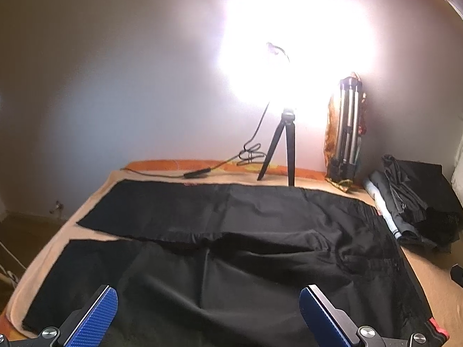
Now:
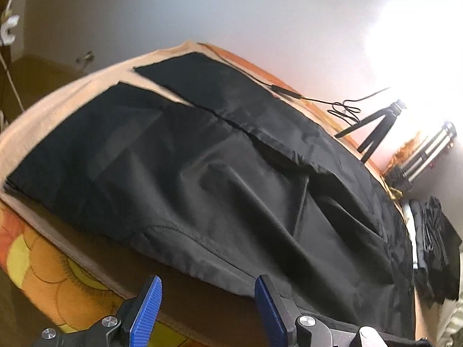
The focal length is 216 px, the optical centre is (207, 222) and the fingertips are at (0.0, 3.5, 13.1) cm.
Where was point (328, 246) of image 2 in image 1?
[245, 294]
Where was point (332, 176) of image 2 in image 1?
[229, 235]
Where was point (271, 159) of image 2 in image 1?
[180, 249]
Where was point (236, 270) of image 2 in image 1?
out of view
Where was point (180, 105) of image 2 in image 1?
[108, 242]
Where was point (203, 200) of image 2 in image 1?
[126, 307]
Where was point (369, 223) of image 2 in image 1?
[290, 247]
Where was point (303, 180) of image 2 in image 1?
[204, 253]
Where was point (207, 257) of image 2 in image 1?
out of view
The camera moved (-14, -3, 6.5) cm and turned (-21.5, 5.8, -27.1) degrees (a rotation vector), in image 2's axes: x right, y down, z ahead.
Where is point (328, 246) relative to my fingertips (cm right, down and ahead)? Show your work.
In image 1: (245, 294)
Lens distortion: too large to triangulate
Estimated depth ≈ 21.4 cm
Right of the camera ≈ 13.6 cm
Down from the camera ≈ 2.7 cm
From the fingertips = (right, down, depth) - fingertips = (13.6, 2.7, 21.4) - (0.0, 3.5, 13.1) = (13.6, -0.8, 8.3) cm
Between the fingers? no
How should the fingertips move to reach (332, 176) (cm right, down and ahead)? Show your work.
In image 1: (229, 235)
Lens distortion: too large to triangulate
Estimated depth ≈ 23.4 cm
Right of the camera ≈ 15.6 cm
Down from the camera ≈ -5.7 cm
From the fingertips = (right, down, depth) - fingertips = (15.6, -5.7, 23.4) - (0.0, 3.5, 13.1) = (15.6, -9.2, 10.3) cm
Between the fingers? no
